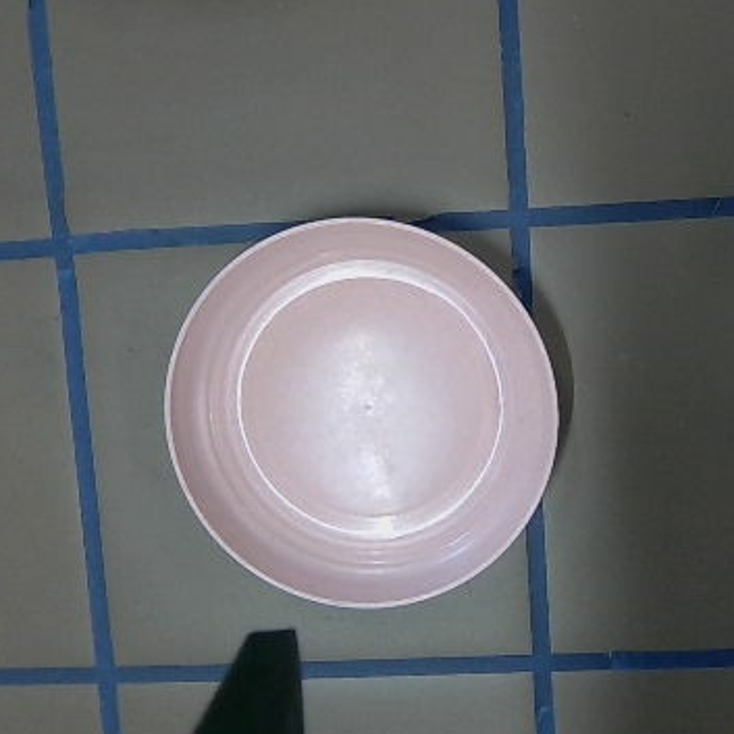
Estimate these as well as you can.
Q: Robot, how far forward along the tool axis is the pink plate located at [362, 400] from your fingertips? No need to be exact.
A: About 35 cm.
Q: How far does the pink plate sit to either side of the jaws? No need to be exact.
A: Left 9 cm.
